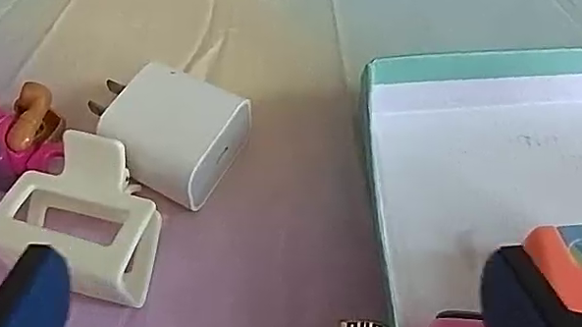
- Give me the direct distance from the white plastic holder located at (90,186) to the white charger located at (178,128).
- distance from the white plastic holder located at (90,186) to the white charger located at (178,128) is roughly 1.4 in
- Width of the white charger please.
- The true width of the white charger is 1.9 in.
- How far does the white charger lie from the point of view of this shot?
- The distance from the camera to the white charger is 8.1 in.
